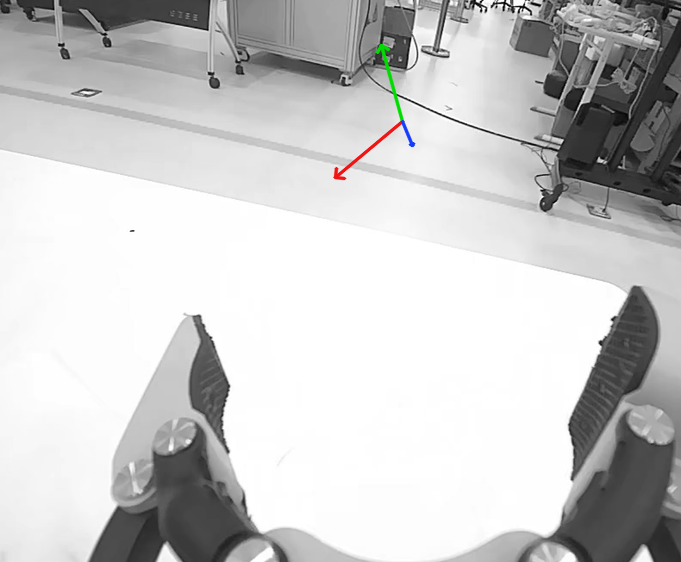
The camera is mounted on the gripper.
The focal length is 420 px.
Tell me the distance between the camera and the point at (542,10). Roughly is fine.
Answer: 5.0 meters
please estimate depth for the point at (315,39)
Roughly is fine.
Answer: 2.9 meters
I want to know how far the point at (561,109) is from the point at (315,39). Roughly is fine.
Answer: 1.7 meters
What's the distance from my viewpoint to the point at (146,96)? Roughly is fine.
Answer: 2.5 meters
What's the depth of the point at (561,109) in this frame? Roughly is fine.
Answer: 2.6 meters
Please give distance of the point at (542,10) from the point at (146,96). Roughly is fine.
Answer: 5.1 meters
